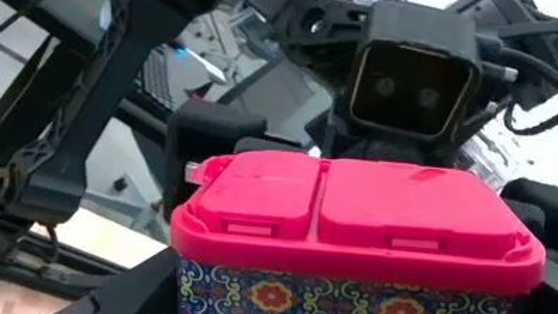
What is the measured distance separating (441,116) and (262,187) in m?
0.128

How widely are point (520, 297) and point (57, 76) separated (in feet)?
3.185

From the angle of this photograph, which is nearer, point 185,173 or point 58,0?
point 185,173

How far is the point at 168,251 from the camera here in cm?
9.3

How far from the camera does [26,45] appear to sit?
2.505 m

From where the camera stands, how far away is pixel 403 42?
0.572ft

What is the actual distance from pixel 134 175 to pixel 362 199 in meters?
1.692

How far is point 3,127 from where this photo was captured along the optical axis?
36.44 inches

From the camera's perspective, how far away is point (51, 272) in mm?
587

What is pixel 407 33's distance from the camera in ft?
0.583

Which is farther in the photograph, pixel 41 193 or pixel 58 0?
pixel 58 0

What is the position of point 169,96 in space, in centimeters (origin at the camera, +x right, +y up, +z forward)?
(-26.0, 14.4, 111.1)

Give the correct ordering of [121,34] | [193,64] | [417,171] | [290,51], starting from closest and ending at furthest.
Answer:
[417,171] → [290,51] → [121,34] → [193,64]

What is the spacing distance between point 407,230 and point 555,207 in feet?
0.454

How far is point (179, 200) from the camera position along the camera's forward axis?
0.205m

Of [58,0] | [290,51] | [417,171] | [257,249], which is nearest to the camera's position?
[257,249]

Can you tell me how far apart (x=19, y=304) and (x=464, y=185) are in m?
0.596

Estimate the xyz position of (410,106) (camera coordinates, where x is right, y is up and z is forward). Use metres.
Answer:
(0.056, 0.021, 0.192)

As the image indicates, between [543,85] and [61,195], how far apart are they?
47.1 cm

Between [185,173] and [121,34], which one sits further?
[121,34]

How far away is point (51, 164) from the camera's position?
49.3cm

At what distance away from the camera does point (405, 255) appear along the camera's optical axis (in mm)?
72

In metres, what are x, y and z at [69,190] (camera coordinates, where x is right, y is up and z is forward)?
(-0.231, -0.038, 0.510)
